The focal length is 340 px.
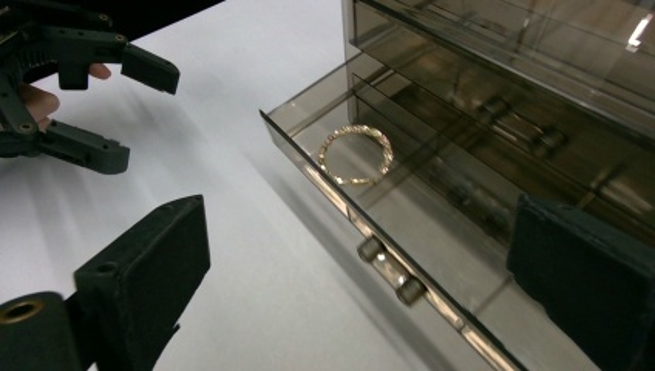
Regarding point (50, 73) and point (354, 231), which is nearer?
point (354, 231)

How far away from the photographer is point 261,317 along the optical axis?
7.45 inches

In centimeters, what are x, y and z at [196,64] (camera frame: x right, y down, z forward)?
(-13.3, -12.4, 34.2)

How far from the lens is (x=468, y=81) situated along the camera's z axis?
15.0 cm

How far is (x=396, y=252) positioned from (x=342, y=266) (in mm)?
65

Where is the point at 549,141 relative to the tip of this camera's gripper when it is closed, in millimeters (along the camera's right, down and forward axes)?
(77, -23, 16)

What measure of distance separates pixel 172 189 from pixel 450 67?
0.206 meters

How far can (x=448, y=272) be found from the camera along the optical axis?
19.3cm

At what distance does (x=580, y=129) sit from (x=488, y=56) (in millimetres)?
44

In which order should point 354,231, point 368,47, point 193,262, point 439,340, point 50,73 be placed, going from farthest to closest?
1. point 50,73
2. point 354,231
3. point 368,47
4. point 439,340
5. point 193,262

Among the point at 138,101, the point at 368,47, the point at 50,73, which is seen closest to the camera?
the point at 368,47

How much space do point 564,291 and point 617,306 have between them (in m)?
0.011

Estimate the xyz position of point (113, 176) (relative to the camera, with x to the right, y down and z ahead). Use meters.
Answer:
(-0.169, -0.006, 0.264)

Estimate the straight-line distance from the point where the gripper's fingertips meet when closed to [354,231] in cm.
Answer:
10.5

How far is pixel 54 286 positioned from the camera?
0.702 ft

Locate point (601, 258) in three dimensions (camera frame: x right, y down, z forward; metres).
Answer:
(0.054, 0.014, 0.065)

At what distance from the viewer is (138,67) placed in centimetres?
24.9

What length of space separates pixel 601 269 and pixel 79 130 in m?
0.231

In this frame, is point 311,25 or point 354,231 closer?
point 354,231

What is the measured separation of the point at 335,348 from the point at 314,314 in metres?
0.021

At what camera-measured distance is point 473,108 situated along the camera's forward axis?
0.155 metres

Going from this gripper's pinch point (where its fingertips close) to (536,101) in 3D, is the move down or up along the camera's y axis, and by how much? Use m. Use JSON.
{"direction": "up", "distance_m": 0.039}

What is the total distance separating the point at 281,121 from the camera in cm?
20.2

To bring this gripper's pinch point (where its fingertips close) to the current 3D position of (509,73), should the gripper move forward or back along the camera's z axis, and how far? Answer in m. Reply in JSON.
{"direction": "forward", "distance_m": 0.020}

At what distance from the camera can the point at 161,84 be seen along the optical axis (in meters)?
0.258

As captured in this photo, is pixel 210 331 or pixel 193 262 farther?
pixel 210 331

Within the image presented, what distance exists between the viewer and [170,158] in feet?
0.883
